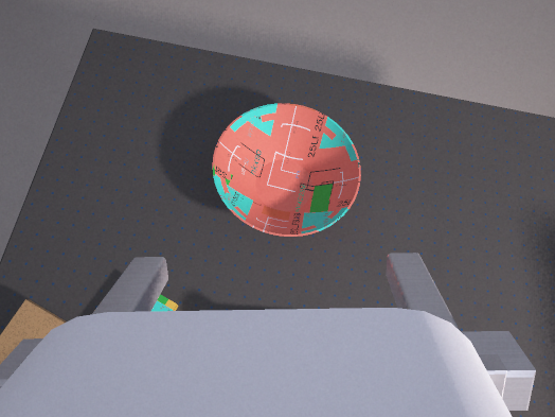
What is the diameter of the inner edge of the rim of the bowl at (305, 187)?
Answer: 4.7 inches
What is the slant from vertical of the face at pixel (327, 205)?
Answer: 44°
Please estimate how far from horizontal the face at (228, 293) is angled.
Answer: 0°
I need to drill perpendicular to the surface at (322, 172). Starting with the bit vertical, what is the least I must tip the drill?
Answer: 44°
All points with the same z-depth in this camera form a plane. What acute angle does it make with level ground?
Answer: 23°
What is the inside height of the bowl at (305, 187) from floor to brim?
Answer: 1.4 inches
